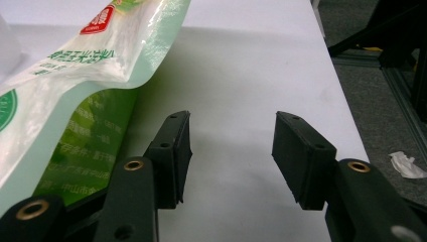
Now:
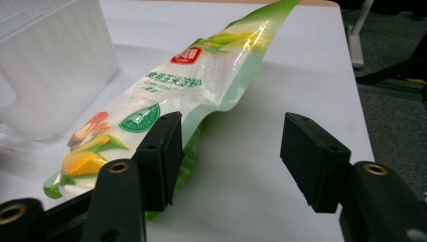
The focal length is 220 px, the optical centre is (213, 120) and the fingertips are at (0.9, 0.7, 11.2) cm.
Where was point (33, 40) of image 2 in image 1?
out of view
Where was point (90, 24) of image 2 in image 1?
out of view
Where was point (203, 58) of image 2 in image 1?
[116, 20]
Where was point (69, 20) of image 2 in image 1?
out of view
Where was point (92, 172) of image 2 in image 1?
out of view
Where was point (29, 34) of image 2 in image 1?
out of view
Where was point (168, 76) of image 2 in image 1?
[75, 53]
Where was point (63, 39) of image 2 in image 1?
out of view
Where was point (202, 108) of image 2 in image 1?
[87, 87]
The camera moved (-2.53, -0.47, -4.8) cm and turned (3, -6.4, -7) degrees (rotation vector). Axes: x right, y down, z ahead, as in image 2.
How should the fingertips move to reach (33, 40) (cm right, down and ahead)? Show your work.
In image 1: out of view, so can't triangulate
Depth ~ 15.9 cm
Right of the camera = (x - centre x) * depth / focal length = (33 - 213) * 15.9 / 220 = -13.0 cm
Down from the camera = (y - centre y) * depth / focal length = (40 - 120) * 15.9 / 220 = -5.8 cm
Offset = (right, down, depth) - fingertips = (-13.0, -5.8, 15.9) - (0.9, 0.7, 11.2) = (-13.9, -6.5, 4.7) cm
Between the fingers? no
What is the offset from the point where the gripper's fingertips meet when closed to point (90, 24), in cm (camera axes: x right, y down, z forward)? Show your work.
In image 1: out of view, so can't triangulate
Depth ~ 20.5 cm
Right of the camera ~ -11.6 cm
Down from the camera ~ -9.1 cm
Offset = (right, down, depth) - fingertips = (-11.6, -9.1, 20.5) - (0.9, 0.7, 11.2) = (-12.5, -9.8, 9.3) cm
Between the fingers? no
